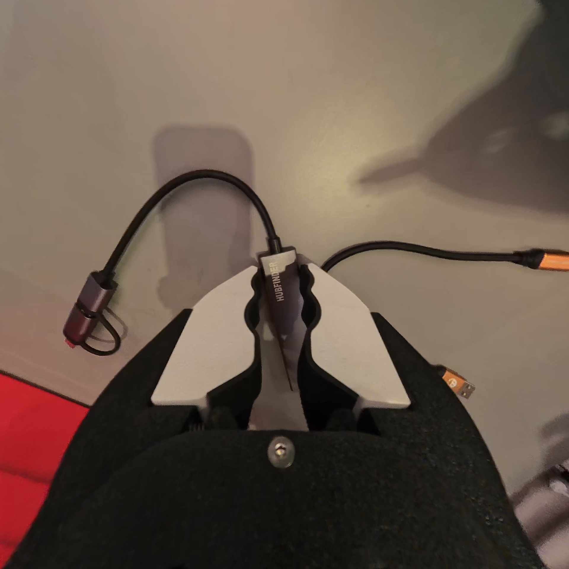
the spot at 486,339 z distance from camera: 170 mm.
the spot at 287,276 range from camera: 139 mm.
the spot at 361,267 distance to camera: 147 mm.
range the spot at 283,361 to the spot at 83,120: 175 mm.
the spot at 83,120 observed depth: 114 mm.
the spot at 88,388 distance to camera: 180 mm.
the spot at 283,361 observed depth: 175 mm.
